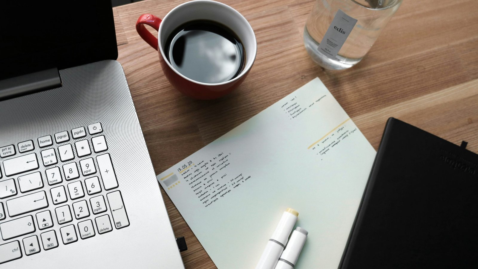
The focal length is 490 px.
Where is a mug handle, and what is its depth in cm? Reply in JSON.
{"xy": [145, 31], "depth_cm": 47.8}
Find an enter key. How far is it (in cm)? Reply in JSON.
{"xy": [118, 209], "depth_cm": 44.3}
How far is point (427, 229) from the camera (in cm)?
49.9
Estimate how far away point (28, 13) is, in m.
0.412
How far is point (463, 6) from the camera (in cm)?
61.6
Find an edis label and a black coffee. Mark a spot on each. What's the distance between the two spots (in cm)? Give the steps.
Edis label: pixel (337, 34), depth ≈ 51.4 cm
Black coffee: pixel (205, 51), depth ≈ 51.0 cm
Difference in the image plane ≈ 14.0 cm
Depth difference = 51.4 - 51.0 = 0.4 cm
Distance = √(difference in the image plane² + depth difference²) = √(14.0² + 0.4²) = 14.0 cm
